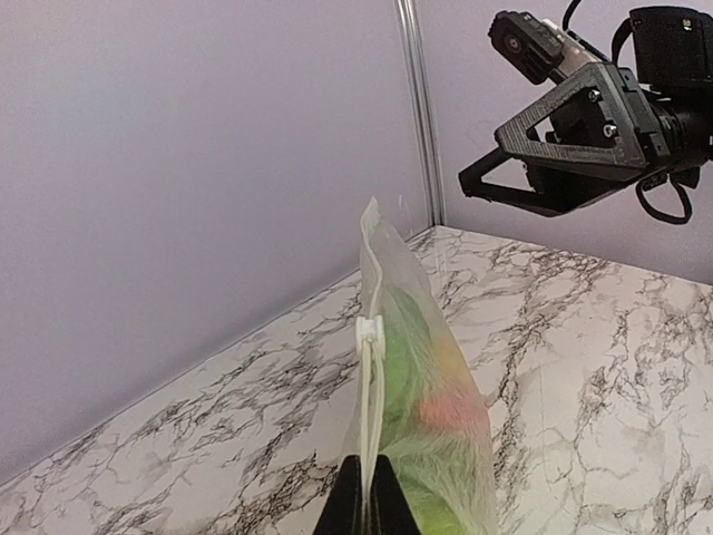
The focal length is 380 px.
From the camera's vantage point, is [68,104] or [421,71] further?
[421,71]

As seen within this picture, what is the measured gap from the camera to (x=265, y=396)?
0.469m

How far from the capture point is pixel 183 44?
445mm

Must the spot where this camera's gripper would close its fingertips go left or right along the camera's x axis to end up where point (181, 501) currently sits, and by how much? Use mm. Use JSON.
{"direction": "left", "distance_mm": 201}

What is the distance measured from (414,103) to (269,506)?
32.31 inches

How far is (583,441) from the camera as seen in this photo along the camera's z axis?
31.4 centimetres

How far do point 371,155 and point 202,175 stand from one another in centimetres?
36.1

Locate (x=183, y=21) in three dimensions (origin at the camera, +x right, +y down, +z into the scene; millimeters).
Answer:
(-271, -380, 433)

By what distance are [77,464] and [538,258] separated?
846 mm

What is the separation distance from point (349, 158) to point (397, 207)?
178mm

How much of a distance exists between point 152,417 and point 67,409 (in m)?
0.151

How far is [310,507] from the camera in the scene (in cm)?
31.4

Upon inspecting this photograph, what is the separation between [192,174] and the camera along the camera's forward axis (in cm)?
51.2

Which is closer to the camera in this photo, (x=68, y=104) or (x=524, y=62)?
(x=524, y=62)

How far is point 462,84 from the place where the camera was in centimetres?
72.5

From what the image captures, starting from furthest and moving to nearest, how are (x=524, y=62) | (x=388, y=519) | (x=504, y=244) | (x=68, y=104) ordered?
(x=504, y=244) → (x=68, y=104) → (x=524, y=62) → (x=388, y=519)

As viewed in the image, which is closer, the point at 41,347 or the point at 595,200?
the point at 595,200

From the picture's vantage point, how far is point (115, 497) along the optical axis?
329mm

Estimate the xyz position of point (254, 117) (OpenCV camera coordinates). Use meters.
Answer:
(-0.178, -0.256, 0.560)

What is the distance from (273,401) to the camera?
460mm

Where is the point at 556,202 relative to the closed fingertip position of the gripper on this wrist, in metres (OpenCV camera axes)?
(0.134, -0.104, 0.143)

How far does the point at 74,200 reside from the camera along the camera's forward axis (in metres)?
0.398

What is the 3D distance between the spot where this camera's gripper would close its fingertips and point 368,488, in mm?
18

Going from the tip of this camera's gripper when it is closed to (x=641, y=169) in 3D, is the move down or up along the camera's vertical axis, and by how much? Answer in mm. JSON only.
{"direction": "up", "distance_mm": 106}

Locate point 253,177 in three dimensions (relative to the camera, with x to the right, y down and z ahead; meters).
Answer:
(-0.180, -0.159, 0.585)

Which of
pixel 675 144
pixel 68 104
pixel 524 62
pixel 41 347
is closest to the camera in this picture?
pixel 675 144

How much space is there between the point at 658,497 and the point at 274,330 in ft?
1.896
